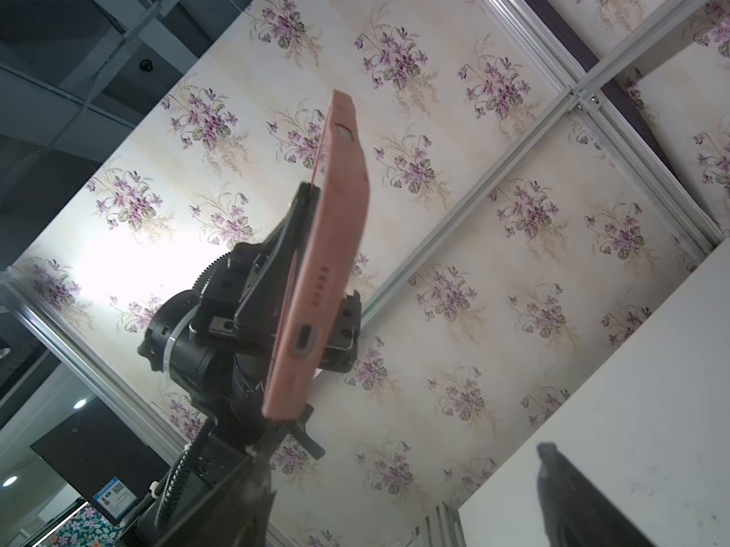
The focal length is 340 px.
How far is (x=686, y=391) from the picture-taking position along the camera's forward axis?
0.435 meters

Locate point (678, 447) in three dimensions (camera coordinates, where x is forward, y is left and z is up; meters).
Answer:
(0.394, -0.400, -0.208)

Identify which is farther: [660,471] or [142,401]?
[142,401]

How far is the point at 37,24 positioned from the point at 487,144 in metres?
2.640

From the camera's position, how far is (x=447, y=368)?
2.290 feet

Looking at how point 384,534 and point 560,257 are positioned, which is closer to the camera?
point 560,257

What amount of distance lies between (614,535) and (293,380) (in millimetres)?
77

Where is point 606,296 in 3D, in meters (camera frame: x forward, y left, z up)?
(0.658, -0.503, -0.045)

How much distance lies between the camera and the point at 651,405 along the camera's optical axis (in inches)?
18.29

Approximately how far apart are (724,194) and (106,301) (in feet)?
3.875

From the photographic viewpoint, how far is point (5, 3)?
2022 mm

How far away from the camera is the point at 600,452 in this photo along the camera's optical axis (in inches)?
18.85

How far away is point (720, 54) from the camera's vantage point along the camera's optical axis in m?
0.443

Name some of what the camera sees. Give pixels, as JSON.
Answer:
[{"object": "pink phone case", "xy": [324, 247]}]

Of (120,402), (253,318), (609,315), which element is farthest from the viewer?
(120,402)

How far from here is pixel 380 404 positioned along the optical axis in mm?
714

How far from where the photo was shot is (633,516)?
383 mm

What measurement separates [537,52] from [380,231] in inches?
17.15
